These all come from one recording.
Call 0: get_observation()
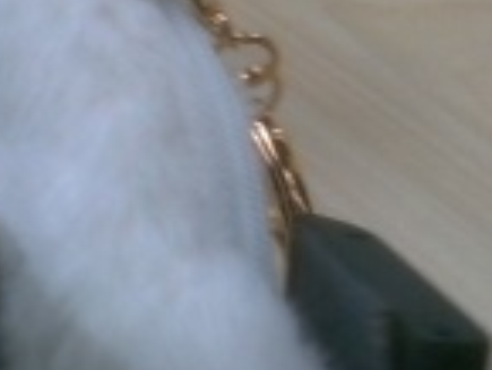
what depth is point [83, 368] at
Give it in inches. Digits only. 3.5
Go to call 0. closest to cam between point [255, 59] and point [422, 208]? point [422, 208]
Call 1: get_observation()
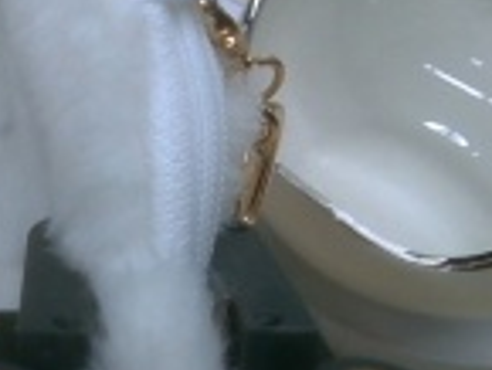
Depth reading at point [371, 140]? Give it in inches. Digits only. 10.4
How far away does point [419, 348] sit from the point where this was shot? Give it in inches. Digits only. 9.8
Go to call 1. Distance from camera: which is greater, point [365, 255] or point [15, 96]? point [365, 255]
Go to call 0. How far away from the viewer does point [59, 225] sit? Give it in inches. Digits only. 3.6
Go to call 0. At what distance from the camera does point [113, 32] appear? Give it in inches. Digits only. 4.6
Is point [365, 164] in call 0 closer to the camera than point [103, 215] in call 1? no
